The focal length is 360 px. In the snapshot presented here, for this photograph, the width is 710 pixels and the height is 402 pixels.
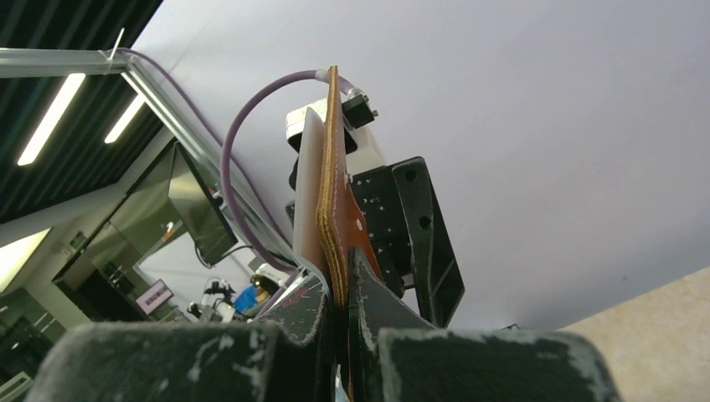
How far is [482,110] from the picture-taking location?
0.605 m

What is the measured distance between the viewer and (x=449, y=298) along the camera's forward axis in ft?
0.750

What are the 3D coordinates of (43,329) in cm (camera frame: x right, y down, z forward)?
(-373.9, 151.3, 429.5)

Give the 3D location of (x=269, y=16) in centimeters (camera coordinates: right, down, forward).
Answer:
(-15.3, -33.3, 64.0)

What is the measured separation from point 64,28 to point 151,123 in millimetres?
1877

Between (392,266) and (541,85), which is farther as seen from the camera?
(541,85)

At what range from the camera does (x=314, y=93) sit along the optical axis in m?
0.661

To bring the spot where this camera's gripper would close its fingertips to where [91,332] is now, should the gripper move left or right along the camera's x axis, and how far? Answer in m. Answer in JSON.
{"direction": "left", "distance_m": 0.020}

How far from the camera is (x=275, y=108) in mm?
695

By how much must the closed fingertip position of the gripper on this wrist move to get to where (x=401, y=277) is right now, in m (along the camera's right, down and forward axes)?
(0.035, 0.030, 0.096)

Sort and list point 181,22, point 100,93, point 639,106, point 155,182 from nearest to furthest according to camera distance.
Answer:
point 639,106 → point 181,22 → point 100,93 → point 155,182

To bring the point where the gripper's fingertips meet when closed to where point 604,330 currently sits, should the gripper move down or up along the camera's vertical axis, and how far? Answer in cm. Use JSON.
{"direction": "down", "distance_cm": 18.5}

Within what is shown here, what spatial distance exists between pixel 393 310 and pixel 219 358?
57 mm

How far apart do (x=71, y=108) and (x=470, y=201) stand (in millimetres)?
3262

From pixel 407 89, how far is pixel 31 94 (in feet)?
9.264

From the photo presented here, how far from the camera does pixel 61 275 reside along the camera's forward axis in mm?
4251

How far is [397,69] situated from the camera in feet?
2.024

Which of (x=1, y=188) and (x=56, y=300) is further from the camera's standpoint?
(x=56, y=300)

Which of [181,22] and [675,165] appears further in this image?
[181,22]

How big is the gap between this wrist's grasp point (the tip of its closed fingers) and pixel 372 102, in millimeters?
539

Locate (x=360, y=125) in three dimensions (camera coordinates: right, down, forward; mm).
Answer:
(4, -57, 263)

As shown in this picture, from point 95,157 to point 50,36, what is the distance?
1.845 metres

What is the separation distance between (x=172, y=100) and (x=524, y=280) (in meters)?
0.799

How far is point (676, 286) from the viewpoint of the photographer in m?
0.555

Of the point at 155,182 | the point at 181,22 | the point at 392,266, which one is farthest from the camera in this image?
the point at 155,182

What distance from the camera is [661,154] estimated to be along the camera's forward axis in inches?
21.91

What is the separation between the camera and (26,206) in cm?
347.0
